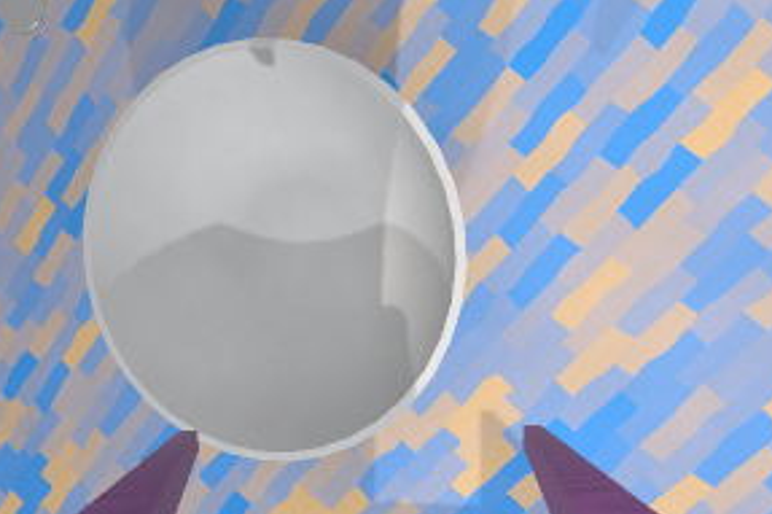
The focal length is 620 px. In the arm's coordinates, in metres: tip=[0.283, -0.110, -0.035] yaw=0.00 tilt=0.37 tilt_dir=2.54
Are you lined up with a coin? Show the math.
Coin: pixel (20, 1)
Going straight down, the gripper lands at: (392, 400)
Gap right in the picture: about -0.167 m
Gap up in the picture: about 0.148 m
Picture right, in the arm's axes = (cos(yaw), sin(yaw)) = (cos(0.00), sin(0.00)) = (1.000, 0.000)
Picture up, in the arm's axes = (-sin(yaw), cos(yaw)) = (0.000, 1.000)
Move = gap right * picture right + gap up * picture up = -0.167 * (1.000, 0.000) + 0.148 * (0.000, 1.000) = (-0.167, 0.148) m
Goal = tip + move = (0.283, -0.110) + (-0.167, 0.148) = (0.116, 0.038) m
Length of the move = sqrt((-0.167)^2 + 0.148^2) = 0.223 m
Lined up (within 0.02 m)? 0.223 >= 0.02, so no
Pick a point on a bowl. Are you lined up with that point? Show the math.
Bowl: pixel (275, 248)
Going straight down, the gripper lands at: (392, 400)
Gap right in the picture: about -0.054 m
Gap up in the picture: about 0.045 m
Picture right, in the arm's axes = (cos(yaw), sin(yaw)) = (cos(0.00), sin(0.00)) = (1.000, 0.000)
Picture up, in the arm's axes = (-sin(yaw), cos(yaw)) = (0.000, 1.000)
Move = gap right * picture right + gap up * picture up = -0.054 * (1.000, 0.000) + 0.045 * (0.000, 1.000) = (-0.054, 0.045) m
Goal = tip + move = (0.283, -0.110) + (-0.054, 0.045) = (0.229, -0.065) m
Length of the move = sqrt((-0.054)^2 + 0.045^2) = 0.070 m
Lined up (within 0.02 m)? 0.070 >= 0.02, so no
